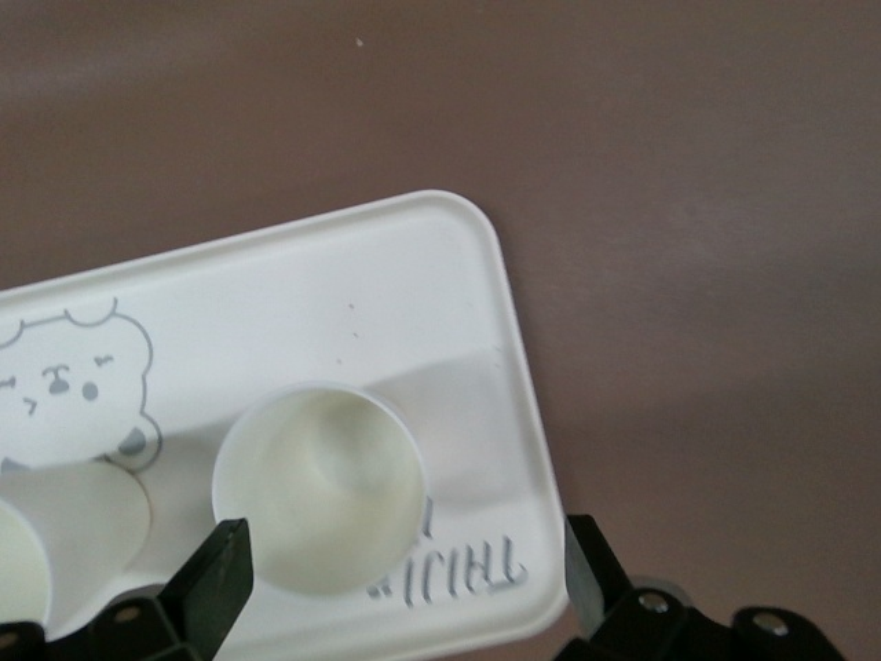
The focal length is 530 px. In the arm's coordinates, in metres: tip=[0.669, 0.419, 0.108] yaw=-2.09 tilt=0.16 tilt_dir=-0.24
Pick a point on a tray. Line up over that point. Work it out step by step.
Tray: at (383, 296)
Spot straight below the gripper: (430, 459)
Gap right in the image ≈ -0.023 m
Gap up in the image ≈ 0.082 m
Image right, in the arm's axes = (cos(yaw), sin(yaw)) = (cos(-2.09), sin(-2.09)) = (-0.496, -0.868)
Image up, in the arm's axes = (-sin(yaw), cos(yaw)) = (0.868, -0.496)
Move = gap right × image right + gap up × image up = -0.023 × (-0.496, -0.868) + 0.082 × (0.868, -0.496) = (0.083, -0.021) m
Target = tip + move = (0.669, 0.419) + (0.083, -0.021) = (0.752, 0.398) m
Length of the move = √(0.083² + (-0.021)²) = 0.086 m
Lined up before the move (within 0.02 m)? 0.086 ≥ 0.02, so no
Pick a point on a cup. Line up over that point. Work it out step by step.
Cup: at (75, 522)
Spot straight below the gripper: (430, 459)
Gap right in the image ≈ -0.140 m
Gap up in the image ≈ -0.013 m
Image right, in the arm's axes = (cos(yaw), sin(yaw)) = (cos(-2.09), sin(-2.09)) = (-0.496, -0.868)
Image up, in the arm's axes = (-sin(yaw), cos(yaw)) = (0.868, -0.496)
Move = gap right × image right + gap up × image up = -0.140 × (-0.496, -0.868) + (-0.013) × (0.868, -0.496) = (0.058, 0.128) m
Target = tip + move = (0.669, 0.419) + (0.058, 0.128) = (0.727, 0.547) m
Length of the move = √(0.058² + 0.128²) = 0.141 m
Lined up before the move (within 0.02 m)? 0.141 ≥ 0.02, so no
